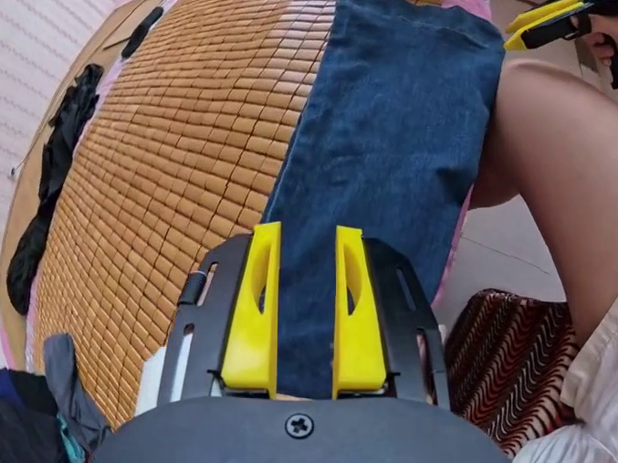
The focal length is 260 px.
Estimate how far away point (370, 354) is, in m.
0.067
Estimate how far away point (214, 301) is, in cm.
7.9
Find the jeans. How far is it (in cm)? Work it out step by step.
Position in the image: (387, 141)
Edge pixels: (281, 169), (454, 229)
Span in the image = √((454 − 281)² + (229 − 169)²) = 183 px
Physical span ≈ 21.0 cm
Distance = focal length × physical span ÷ span in the image = 260 × 21.0 ÷ 183 = 29.8 cm
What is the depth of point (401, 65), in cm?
29.9
